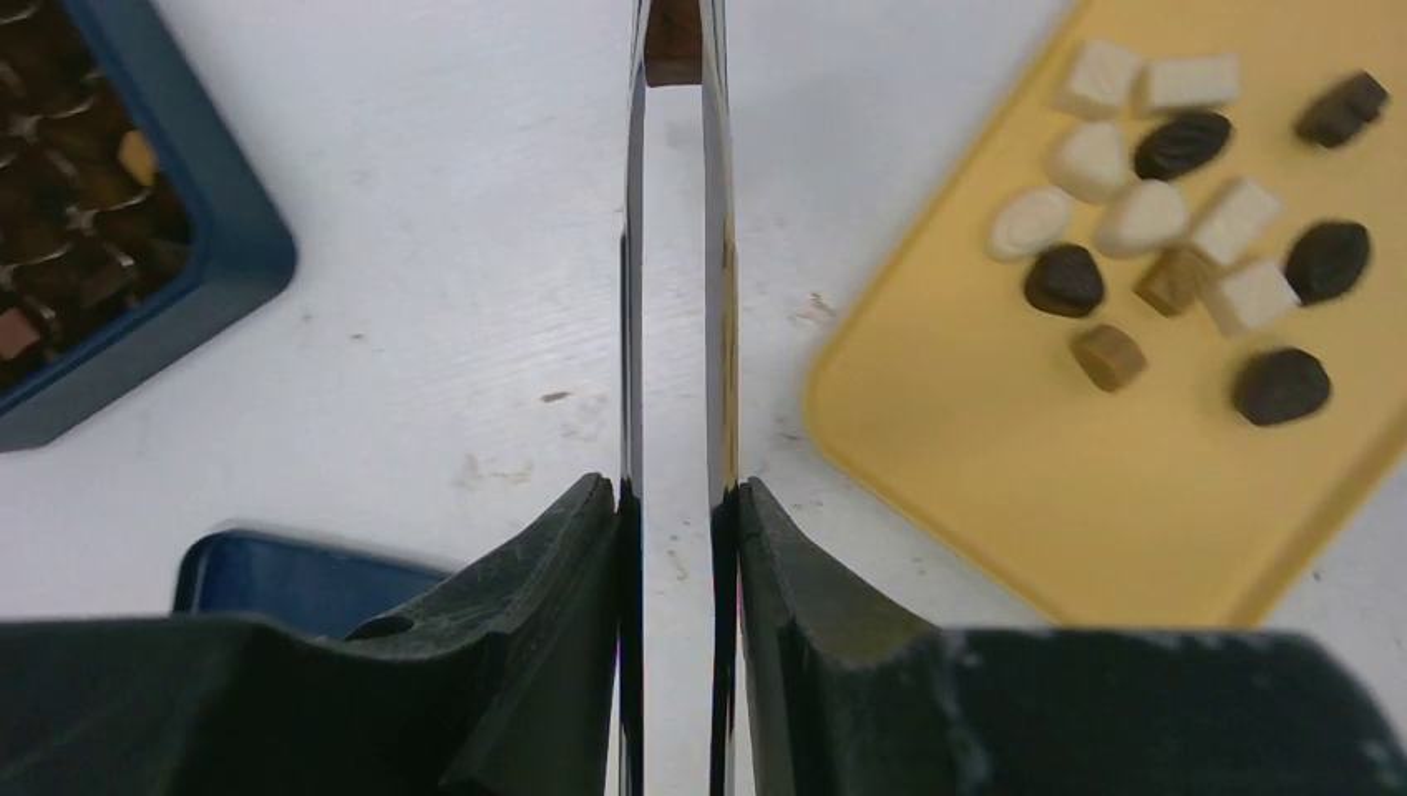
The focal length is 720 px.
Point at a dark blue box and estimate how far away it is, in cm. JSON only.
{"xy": [236, 274], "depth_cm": 29.4}
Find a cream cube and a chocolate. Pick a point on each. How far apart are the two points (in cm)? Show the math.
Cream cube: at (1092, 95), depth ≈ 28.7 cm
Chocolate: at (1185, 145), depth ≈ 28.6 cm
Gap across the image ≈ 4.2 cm
Depth gap = 28.7 − 28.6 = 0.1 cm
Straight-line distance = √(gap across the image² + depth gap²) = √(4.2² + 0.1²) = 4.2 cm
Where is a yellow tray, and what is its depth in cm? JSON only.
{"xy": [1145, 513], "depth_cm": 31.4}
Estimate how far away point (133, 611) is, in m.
0.35
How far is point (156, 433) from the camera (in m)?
0.35
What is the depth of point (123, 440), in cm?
34.7
